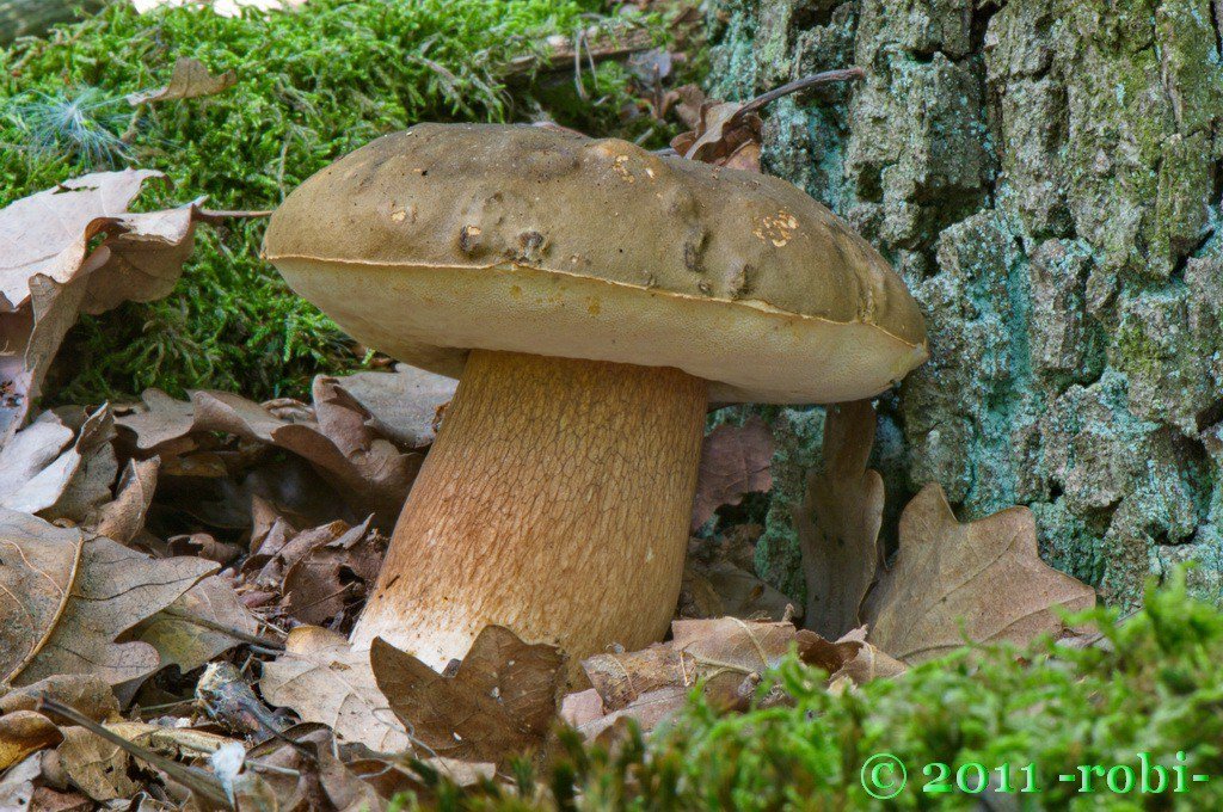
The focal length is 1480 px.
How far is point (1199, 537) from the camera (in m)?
0.371
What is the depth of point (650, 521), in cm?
39.1
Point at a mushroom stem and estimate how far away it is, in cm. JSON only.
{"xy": [546, 509], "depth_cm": 38.1}
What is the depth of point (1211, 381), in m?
0.366
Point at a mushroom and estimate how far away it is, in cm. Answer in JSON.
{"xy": [577, 360], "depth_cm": 38.4}
